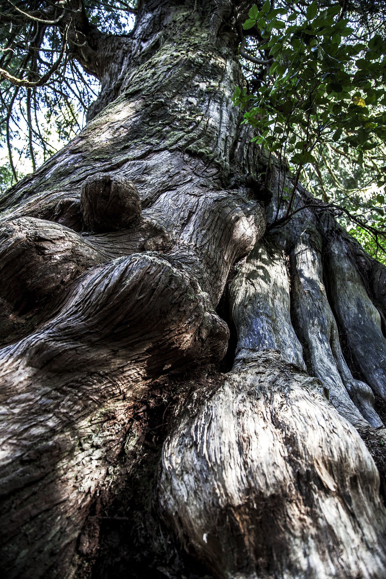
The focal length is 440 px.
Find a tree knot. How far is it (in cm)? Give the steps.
Location: (108, 202)
Endpoints: (80, 191), (140, 214)
Apparent size = √((140 − 80)² + (214 − 191)²) = 64 px
Physical size ≈ 20.0 cm
Distance from the camera = focal length × physical size ÷ apparent size = 440 × 20.0 ÷ 64 = 137.5 cm
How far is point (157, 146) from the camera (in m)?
1.90
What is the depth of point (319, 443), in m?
0.90
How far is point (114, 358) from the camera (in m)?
1.05
